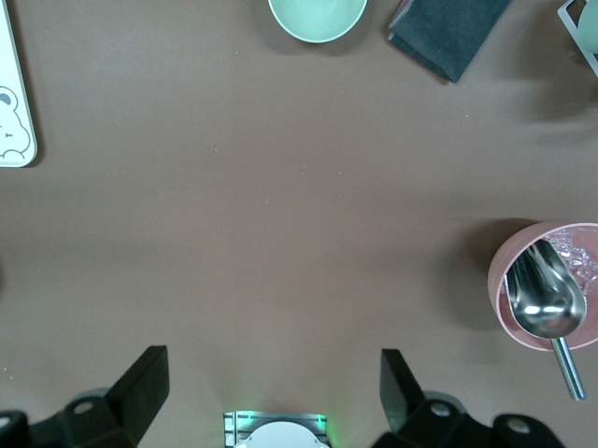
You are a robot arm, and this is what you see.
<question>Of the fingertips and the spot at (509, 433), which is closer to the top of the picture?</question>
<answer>the fingertips</answer>
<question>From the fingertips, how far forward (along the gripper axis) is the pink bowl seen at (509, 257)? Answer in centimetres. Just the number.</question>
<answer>31.6</answer>
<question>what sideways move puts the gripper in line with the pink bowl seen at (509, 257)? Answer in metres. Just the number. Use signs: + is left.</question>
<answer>-0.294</answer>
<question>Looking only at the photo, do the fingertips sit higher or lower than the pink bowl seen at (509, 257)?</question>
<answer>lower</answer>
